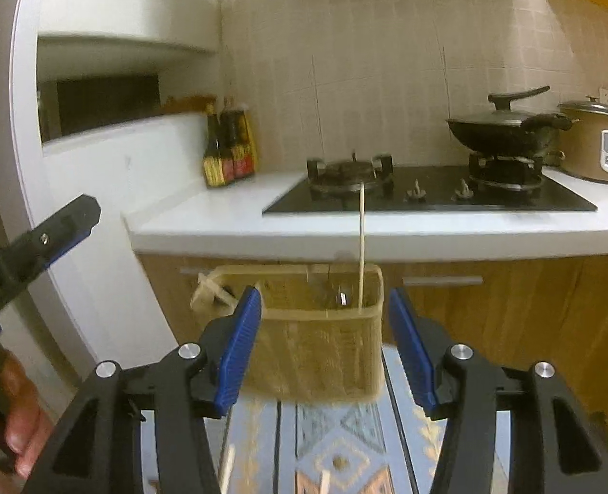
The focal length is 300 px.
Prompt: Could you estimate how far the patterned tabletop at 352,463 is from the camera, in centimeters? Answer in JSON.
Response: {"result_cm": 23.7}

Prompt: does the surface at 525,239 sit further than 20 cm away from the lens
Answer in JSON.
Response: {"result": true}

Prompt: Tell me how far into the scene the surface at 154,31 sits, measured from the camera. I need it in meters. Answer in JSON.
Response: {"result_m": 0.610}

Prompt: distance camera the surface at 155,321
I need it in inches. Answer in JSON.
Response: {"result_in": 28.7}

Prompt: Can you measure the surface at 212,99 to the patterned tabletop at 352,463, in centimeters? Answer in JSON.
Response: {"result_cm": 111.7}

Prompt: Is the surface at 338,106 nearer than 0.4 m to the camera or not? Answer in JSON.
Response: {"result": false}

